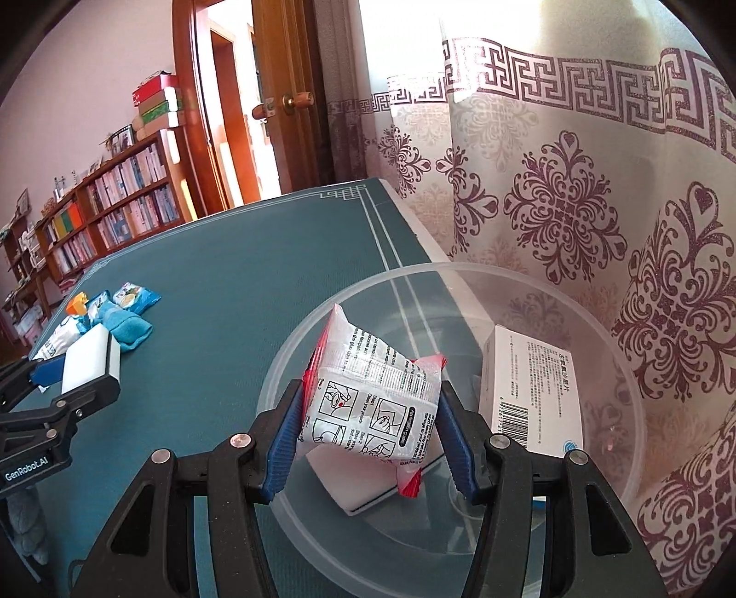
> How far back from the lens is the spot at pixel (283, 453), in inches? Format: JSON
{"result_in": 3.0}
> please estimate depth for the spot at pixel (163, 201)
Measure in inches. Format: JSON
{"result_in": 45.7}
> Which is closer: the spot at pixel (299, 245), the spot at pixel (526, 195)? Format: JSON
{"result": "spot at pixel (526, 195)"}
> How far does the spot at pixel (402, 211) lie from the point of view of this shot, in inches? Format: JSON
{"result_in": 15.3}
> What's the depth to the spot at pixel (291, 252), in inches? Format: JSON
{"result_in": 13.0}
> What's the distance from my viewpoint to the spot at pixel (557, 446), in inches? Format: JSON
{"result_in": 4.2}
